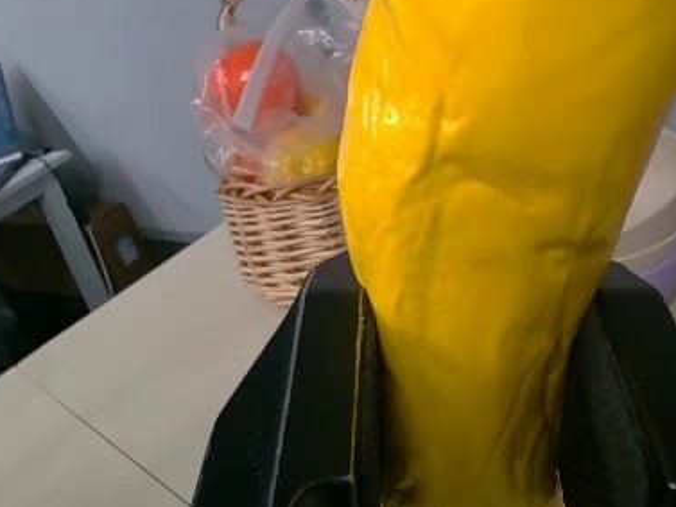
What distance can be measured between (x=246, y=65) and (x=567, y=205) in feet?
1.61

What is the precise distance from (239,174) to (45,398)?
0.25 meters

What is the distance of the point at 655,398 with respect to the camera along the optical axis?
6.0cm

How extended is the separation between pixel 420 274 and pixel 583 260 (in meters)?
0.01

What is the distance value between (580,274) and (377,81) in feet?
0.08

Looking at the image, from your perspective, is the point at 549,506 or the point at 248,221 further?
the point at 248,221

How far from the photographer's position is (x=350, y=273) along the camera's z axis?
0.08m

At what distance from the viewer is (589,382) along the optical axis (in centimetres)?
6.9

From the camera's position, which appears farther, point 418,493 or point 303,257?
point 303,257

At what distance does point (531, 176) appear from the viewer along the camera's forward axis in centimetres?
5.8

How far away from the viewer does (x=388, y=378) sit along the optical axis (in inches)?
2.81

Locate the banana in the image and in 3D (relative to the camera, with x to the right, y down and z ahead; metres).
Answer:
[524, 214], at (0.016, -0.003, 0.059)

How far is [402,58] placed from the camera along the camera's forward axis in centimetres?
6.0

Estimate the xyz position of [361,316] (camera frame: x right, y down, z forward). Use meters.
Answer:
(0.002, 0.006, 0.069)

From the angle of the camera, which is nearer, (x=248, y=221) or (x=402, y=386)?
(x=402, y=386)

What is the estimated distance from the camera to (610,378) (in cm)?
6.4

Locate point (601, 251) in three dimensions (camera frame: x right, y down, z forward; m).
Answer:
(0.024, 0.000, 0.063)

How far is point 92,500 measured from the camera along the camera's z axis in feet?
1.54
